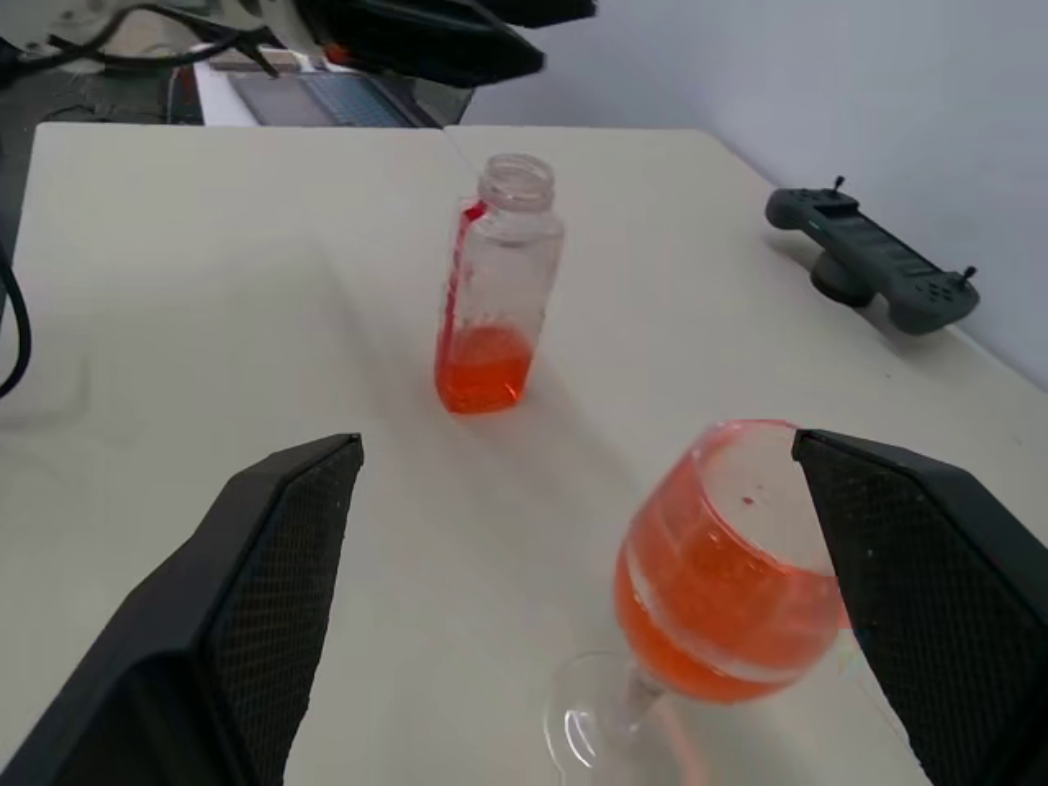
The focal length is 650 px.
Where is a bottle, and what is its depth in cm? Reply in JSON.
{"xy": [490, 302], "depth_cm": 34.6}
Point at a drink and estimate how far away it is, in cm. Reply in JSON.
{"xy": [721, 596], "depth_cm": 16.7}
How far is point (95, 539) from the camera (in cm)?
29.5
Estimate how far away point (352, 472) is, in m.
0.10
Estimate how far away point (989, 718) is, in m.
0.06
